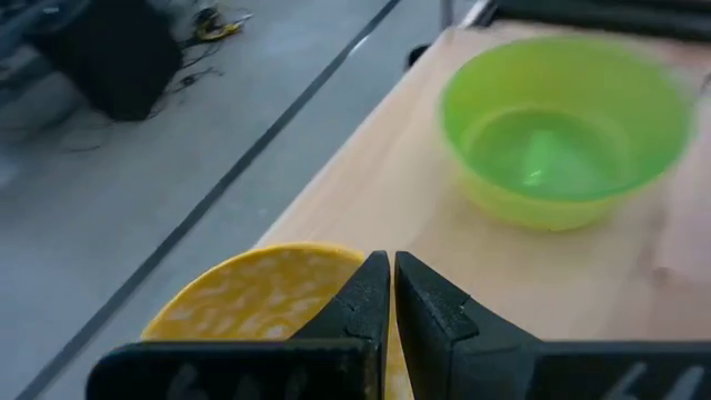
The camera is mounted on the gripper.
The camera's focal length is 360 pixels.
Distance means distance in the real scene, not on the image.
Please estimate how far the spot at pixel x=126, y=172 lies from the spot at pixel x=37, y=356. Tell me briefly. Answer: Estimated: 0.84 metres.
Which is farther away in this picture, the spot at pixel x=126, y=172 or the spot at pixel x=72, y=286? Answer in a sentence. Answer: I'd go with the spot at pixel x=126, y=172.
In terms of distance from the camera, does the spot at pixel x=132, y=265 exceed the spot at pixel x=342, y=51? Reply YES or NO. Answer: NO
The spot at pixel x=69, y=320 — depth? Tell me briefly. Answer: Close to 1.36 metres.
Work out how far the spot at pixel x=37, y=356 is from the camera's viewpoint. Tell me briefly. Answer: About 1.31 metres from the camera.
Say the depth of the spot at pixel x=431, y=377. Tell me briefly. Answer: Somewhere near 0.07 metres.
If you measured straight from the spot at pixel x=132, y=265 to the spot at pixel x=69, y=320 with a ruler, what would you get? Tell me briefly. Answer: Close to 0.29 metres.
